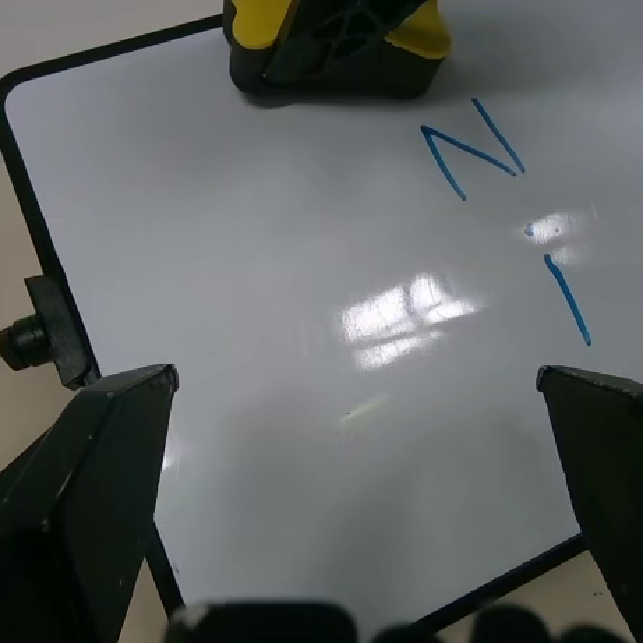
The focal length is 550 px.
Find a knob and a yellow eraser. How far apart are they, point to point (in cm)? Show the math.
Knob: at (27, 341), depth ~ 15.0 cm
Yellow eraser: at (338, 41), depth ~ 15.4 cm
Difference in the image plane ~ 12.0 cm
Depth difference = 15.4 - 15.0 = 0.4 cm
Straight-line distance = sqrt(difference in the image plane**2 + depth difference**2) = sqrt(12.0**2 + 0.4**2) = 12.0 cm
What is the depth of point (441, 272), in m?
0.169
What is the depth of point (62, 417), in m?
0.073
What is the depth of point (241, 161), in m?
0.173
